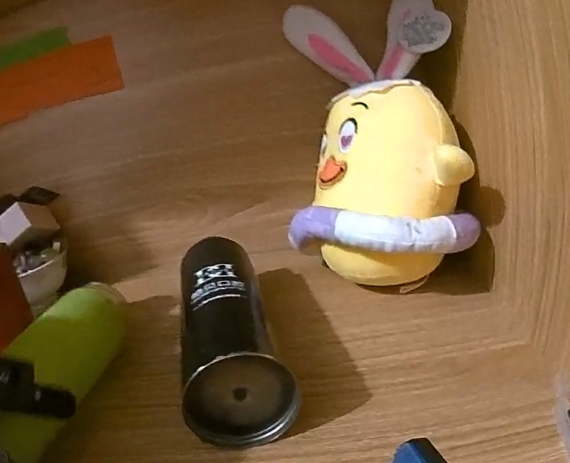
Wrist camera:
Q: Distance of the plush chick at pixel (388, 188) from the lens in centimetres? Answer in JSON.
A: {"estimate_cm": 33.3}
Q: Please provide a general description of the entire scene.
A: The photo shows a wood-grain surface with wood-grain panels around it, on which a yellow plush toy with rabbit ears and a black cylindrical object rest. A green cylindrical object and a white bowl-like container holding small items are at the left, with orange and green strips above them. Part of a blue and black object is visible at the bottom edge.
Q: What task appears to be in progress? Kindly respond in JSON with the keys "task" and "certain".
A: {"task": "possibly handling or arranging objects on a wooden surface", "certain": false}
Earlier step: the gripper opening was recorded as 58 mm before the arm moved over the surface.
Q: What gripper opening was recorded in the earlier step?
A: The recorded gripper opening was 58 mm.
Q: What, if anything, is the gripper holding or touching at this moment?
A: The gripper does not appear to be clearly holding anything in this view.
